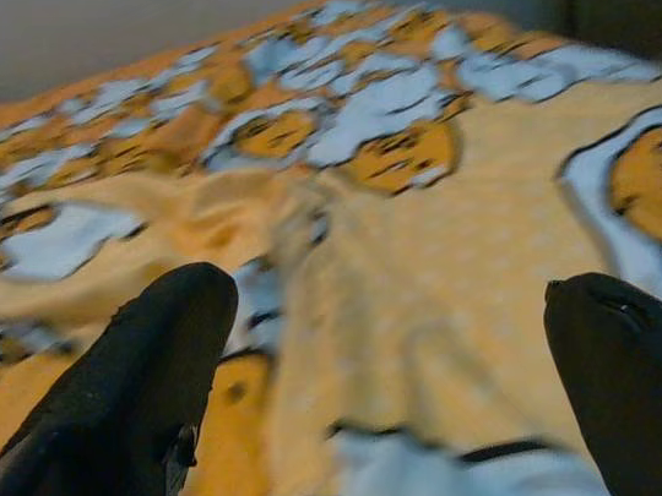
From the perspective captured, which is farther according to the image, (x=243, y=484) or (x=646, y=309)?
(x=243, y=484)

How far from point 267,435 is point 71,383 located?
0.164 meters

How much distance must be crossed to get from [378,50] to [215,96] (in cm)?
24.3

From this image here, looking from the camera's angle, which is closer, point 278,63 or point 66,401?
point 66,401

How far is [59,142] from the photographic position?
2.686 ft

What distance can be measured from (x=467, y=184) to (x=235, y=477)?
0.275 meters

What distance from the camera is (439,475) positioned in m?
0.193

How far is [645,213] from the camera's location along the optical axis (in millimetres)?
312

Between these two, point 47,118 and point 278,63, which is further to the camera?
point 47,118

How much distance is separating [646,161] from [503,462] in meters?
0.261

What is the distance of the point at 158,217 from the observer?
0.392 m

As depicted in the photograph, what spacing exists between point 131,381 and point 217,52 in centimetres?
106.5

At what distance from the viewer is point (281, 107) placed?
663 millimetres

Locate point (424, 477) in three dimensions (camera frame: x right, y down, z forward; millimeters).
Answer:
(36, 89, 190)

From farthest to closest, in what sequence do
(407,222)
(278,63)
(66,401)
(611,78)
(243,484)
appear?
(278,63), (611,78), (407,222), (243,484), (66,401)

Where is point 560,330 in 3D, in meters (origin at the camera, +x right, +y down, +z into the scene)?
(0.045, 0.016, 0.096)

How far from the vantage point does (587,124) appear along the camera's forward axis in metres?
0.407

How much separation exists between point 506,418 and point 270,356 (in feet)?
0.379

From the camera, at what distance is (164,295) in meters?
0.084

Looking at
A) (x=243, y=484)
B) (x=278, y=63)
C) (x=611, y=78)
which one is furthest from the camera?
(x=278, y=63)

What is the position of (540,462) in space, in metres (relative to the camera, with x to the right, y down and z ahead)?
(0.087, 0.089, 0.203)

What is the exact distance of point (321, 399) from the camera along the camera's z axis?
220 millimetres

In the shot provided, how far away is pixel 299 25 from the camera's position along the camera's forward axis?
1000 millimetres
